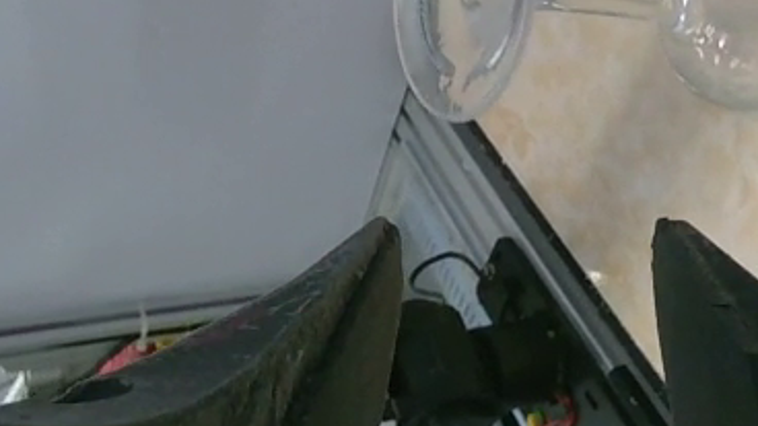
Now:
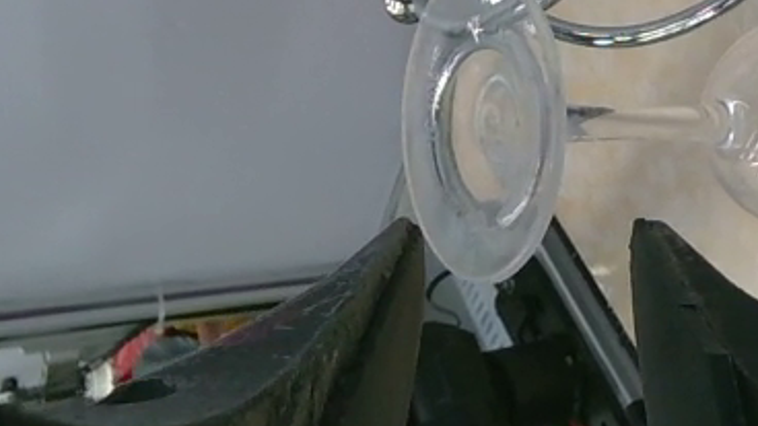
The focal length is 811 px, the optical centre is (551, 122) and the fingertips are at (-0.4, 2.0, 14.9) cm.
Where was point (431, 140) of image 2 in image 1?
[420, 16]
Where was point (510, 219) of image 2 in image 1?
[495, 61]
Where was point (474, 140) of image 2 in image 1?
[459, 6]
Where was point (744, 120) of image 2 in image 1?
[694, 8]
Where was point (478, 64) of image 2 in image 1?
out of view
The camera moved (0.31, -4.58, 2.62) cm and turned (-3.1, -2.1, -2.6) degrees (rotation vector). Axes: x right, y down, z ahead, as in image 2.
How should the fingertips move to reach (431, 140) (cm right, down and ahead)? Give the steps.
Same point in image 1: (420, 16)
Lens distortion: small
With the camera's turn undone = (420, 16) rotated by (3.1, 2.1, 2.6) degrees = (455, -34)
Parallax in y = -34 - 140 = -174 px
Pixels from centre = -34 - 122 = -156 px
Depth = (focal length * move down - pixels from centre * move ahead) / parallax = (811 * (-4.58) - (-156) * 2.62) / (-174) = (-3714.38 - (-408.72)) / (-174) = -3305.66 / (-174) = 19.0 cm
Right of the camera = (x - centre x) * depth / focal length = (431 - 551) * 19.0 / 811 = -2.8 cm
Down from the camera = (y - centre y) * depth / focal length = (140 - 122) * 19.0 / 811 = 0.4 cm
Offset = (right, down, depth) - fingertips = (-2.8, 0.4, 19.0) - (-0.4, 2.0, 14.9) = (-2.4, -1.6, 4.1) cm
Between the fingers? no
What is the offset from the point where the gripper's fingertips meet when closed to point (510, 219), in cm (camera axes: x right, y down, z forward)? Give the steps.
Same point in image 1: (495, 61)
Lens distortion: small
With the camera's turn undone = (495, 61) rotated by (3.1, 2.1, 2.6) degrees = (528, 15)
Parallax in y = 15 - 219 = -204 px
Pixels from centre = 15 - 122 = -107 px
Depth = (focal length * move down - pixels from centre * move ahead) / parallax = (811 * (-4.58) - (-107) * 2.62) / (-204) = (-3714.38 - (-280.34)) / (-204) = -3434.04 / (-204) = 16.8 cm
Right of the camera = (x - centre x) * depth / focal length = (510 - 551) * 16.8 / 811 = -0.8 cm
Down from the camera = (y - centre y) * depth / focal length = (219 - 122) * 16.8 / 811 = 2.0 cm
Offset = (right, down, depth) - fingertips = (-0.8, 2.0, 16.8) - (-0.4, 2.0, 14.9) = (-0.4, 0.0, 1.9) cm
Between the fingers? maybe
